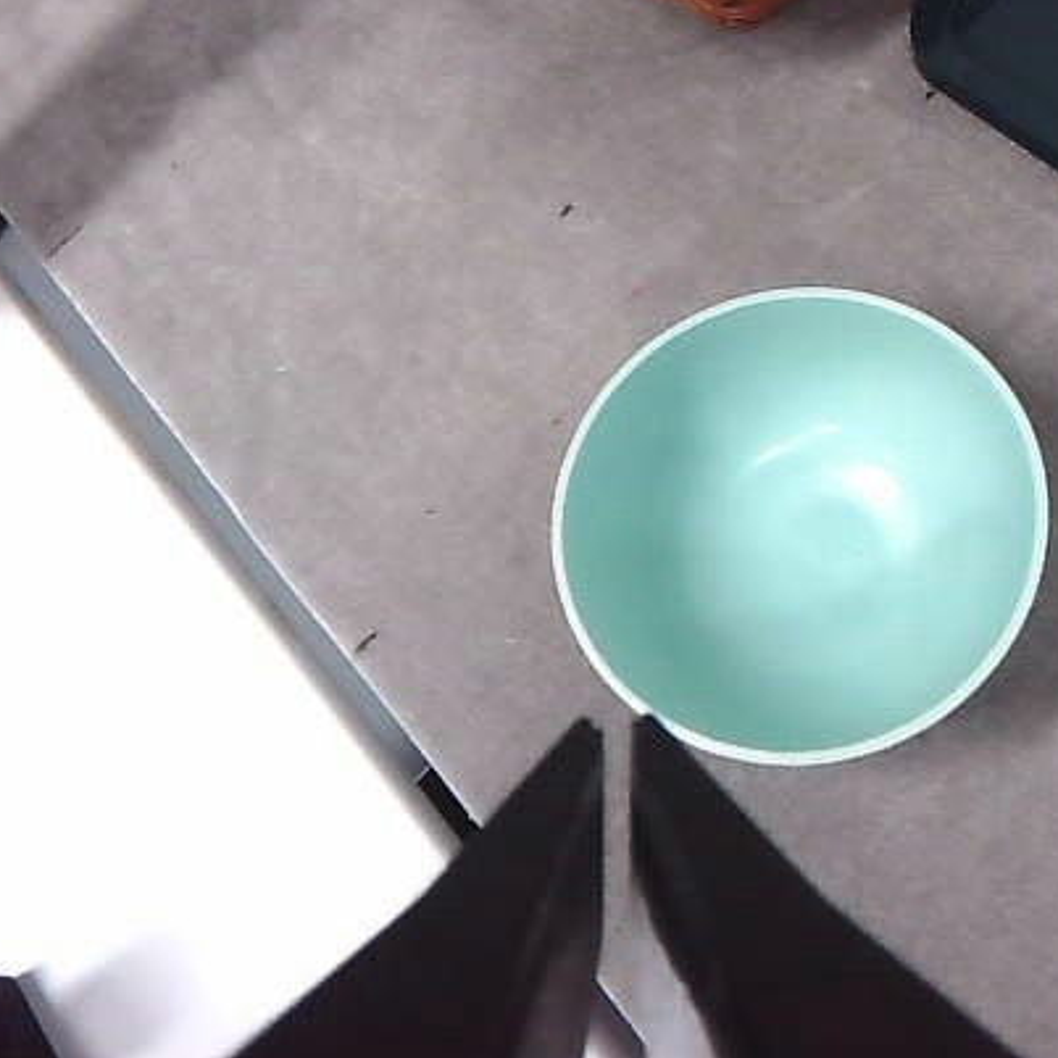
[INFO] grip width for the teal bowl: 116 mm
